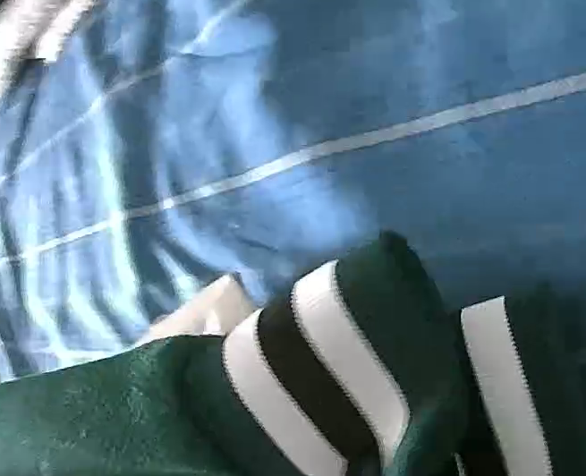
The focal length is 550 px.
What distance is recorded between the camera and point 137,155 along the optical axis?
25.6cm

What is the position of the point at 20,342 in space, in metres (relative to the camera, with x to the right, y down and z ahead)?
(-0.201, 0.066, 0.374)

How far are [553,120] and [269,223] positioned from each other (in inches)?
3.90

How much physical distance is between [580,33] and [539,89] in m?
0.018

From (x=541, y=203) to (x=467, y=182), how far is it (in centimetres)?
2.1

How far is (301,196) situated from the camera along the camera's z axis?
181 mm

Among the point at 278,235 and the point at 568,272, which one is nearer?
the point at 568,272

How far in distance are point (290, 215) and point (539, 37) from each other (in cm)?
9.4

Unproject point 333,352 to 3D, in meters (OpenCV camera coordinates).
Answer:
(0.008, 0.024, 0.118)

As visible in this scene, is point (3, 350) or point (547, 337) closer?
point (547, 337)

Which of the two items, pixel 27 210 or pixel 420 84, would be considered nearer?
pixel 420 84

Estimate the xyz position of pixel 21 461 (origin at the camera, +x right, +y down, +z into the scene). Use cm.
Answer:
(-8.3, 6.0, 14.4)

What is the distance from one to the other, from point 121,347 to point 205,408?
5.51 inches

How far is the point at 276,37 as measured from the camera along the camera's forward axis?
7.57 inches

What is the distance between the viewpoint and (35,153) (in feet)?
1.209

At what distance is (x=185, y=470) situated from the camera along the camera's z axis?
0.446ft

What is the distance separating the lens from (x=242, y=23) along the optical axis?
20.5 cm

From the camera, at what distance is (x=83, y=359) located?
0.977 ft

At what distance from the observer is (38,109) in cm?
37.8

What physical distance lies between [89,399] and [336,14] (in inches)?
5.37

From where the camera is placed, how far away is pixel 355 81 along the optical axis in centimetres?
16.8

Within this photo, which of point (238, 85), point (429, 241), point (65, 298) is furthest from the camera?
point (65, 298)

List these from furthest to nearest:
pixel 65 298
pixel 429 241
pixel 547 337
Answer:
1. pixel 65 298
2. pixel 429 241
3. pixel 547 337
